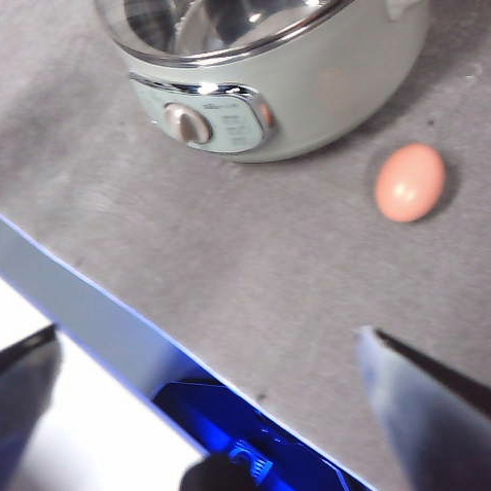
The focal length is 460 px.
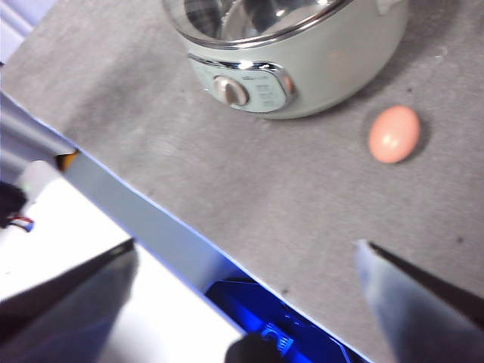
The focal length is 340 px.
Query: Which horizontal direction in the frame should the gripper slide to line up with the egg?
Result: right
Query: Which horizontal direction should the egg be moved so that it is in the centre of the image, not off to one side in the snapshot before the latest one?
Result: left
